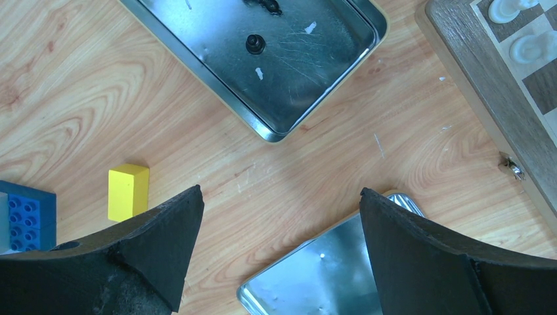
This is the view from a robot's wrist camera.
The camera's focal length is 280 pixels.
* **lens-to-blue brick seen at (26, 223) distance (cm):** 28.0
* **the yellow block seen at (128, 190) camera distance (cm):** 25.3
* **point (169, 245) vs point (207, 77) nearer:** point (169, 245)
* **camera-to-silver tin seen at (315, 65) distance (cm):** 23.1
